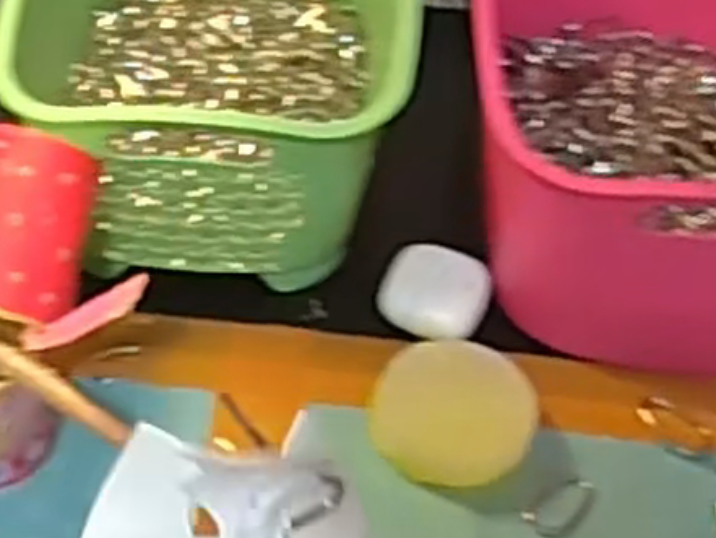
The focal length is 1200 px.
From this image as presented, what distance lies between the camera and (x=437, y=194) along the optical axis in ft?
2.466

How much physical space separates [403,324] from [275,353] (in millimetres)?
62

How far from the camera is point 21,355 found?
0.466m

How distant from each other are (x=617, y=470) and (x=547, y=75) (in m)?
0.234

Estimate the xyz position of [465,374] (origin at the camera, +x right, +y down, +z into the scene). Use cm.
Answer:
(4.6, 4.5, 54.4)

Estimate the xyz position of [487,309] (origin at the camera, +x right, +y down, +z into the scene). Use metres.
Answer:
(0.060, 0.018, 0.588)

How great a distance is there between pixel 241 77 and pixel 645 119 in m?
0.211

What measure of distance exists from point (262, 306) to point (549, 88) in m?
0.202

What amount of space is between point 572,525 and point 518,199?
139mm

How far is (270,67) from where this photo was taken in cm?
63.9

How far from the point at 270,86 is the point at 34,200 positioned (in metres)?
0.192

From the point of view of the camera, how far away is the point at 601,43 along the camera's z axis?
70.6cm

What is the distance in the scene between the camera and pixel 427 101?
74.1cm

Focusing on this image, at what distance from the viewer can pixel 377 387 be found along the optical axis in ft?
1.812

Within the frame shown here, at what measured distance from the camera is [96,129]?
51.1 cm

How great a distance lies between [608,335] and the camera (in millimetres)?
574

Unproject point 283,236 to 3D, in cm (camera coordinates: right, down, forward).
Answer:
(-3.5, -1.5, 56.6)

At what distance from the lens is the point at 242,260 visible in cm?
57.6
